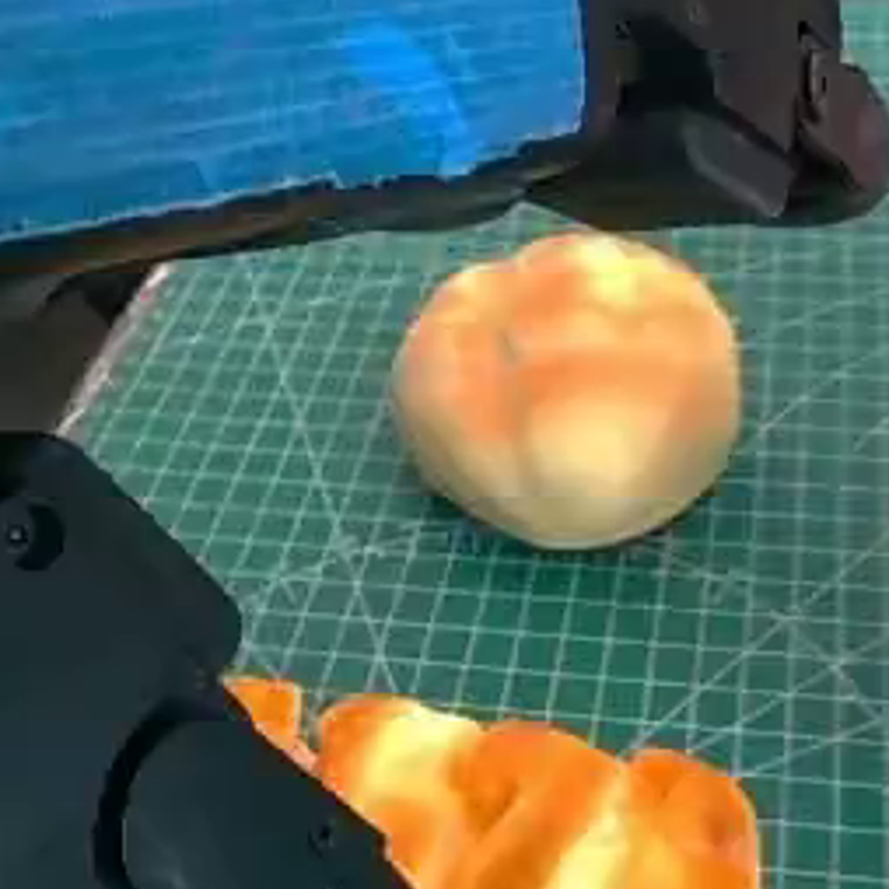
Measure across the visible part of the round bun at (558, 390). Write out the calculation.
Real size ≈ 7.8 cm
Opposite edges: (393, 390), (740, 390)
Apparent size = 740 − 393 = 347 px
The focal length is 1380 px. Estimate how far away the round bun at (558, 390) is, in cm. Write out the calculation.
Distance from the camera = focal length × real size ÷ apparent size = 1380 × 7.8 ÷ 347 = 31.0 cm
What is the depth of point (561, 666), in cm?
28.7
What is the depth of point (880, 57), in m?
0.461
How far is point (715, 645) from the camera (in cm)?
28.9
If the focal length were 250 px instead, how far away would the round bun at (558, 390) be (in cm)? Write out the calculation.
Distance from the camera = focal length × real size ÷ apparent size = 250 × 7.8 ÷ 347 = 5.6 cm
